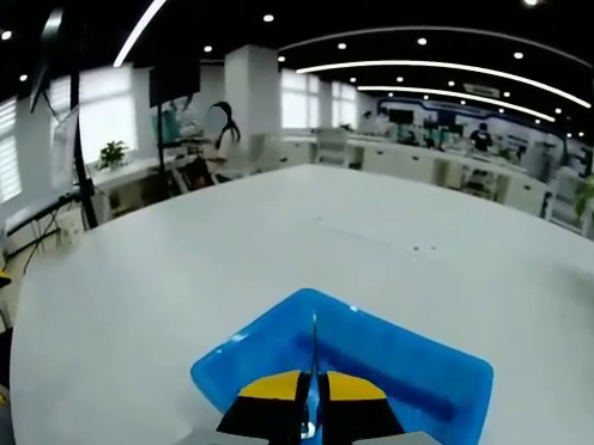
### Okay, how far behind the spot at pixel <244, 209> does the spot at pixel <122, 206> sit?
approximately 226cm

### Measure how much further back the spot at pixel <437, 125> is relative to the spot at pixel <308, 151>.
approximately 134cm

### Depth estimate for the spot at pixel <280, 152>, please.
approximately 340cm

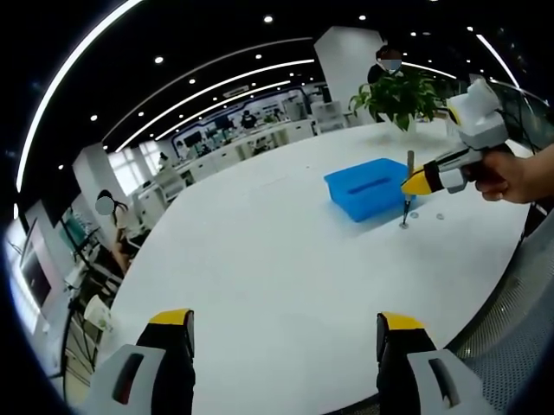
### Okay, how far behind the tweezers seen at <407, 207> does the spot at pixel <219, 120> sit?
approximately 416cm

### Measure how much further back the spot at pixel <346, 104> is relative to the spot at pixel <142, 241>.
approximately 124cm

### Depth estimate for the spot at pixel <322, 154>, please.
approximately 68cm

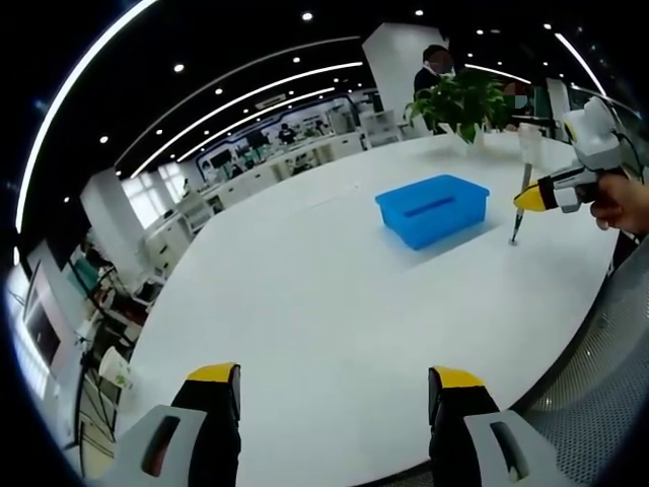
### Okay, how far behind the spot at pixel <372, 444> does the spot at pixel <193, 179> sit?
approximately 401cm

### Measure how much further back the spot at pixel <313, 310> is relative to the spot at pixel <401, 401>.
approximately 12cm

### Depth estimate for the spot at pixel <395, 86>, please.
approximately 241cm

